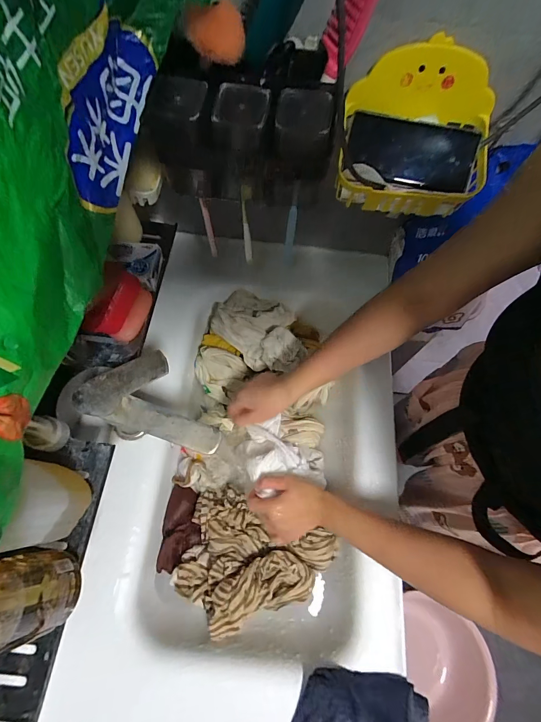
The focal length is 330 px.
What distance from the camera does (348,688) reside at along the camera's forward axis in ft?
1.377

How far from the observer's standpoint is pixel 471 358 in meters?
0.516

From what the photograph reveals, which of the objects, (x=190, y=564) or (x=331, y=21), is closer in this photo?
(x=331, y=21)

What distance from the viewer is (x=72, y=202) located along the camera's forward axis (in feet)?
0.710

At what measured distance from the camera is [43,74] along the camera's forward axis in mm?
185

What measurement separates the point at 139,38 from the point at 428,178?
1.218 ft

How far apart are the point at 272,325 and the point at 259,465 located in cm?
25.9

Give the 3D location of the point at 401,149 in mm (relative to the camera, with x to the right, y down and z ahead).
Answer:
(171, -278, 435)

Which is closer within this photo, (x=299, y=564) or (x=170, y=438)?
(x=170, y=438)

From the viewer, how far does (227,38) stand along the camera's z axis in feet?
1.108

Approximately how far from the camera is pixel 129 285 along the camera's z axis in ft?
1.431

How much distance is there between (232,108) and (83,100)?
20.1cm

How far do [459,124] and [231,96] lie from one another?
31.7cm

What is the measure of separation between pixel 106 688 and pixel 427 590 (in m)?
0.450

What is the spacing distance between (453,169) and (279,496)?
507 millimetres

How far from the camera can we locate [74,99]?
214 mm

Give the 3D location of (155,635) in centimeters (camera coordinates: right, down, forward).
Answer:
(-15.8, 37.7, 45.6)

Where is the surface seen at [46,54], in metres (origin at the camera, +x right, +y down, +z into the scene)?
(-0.126, -0.173, 0.187)

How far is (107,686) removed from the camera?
455mm

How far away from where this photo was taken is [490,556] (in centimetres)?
35.2

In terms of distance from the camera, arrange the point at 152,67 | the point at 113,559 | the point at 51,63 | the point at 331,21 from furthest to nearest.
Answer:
the point at 113,559
the point at 331,21
the point at 152,67
the point at 51,63

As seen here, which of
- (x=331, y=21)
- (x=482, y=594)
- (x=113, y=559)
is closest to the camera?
(x=482, y=594)

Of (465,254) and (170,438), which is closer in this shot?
(465,254)
